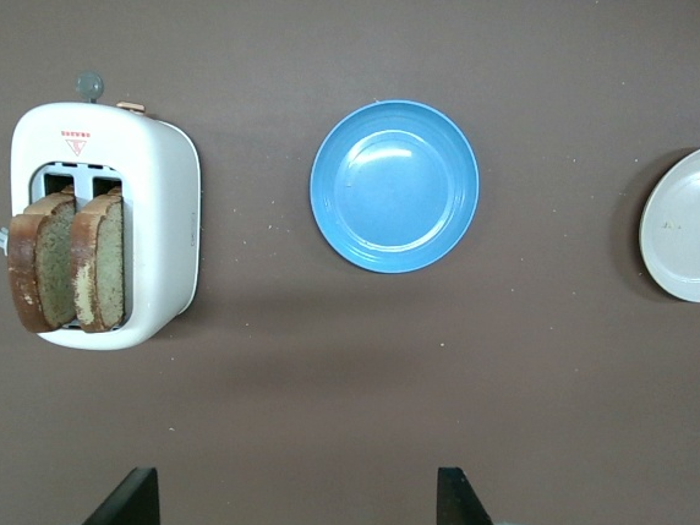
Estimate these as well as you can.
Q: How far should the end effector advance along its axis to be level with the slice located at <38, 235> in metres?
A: Around 0.202 m.
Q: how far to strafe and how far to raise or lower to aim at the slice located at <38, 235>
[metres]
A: Left: 0.211 m, up: 0.093 m.
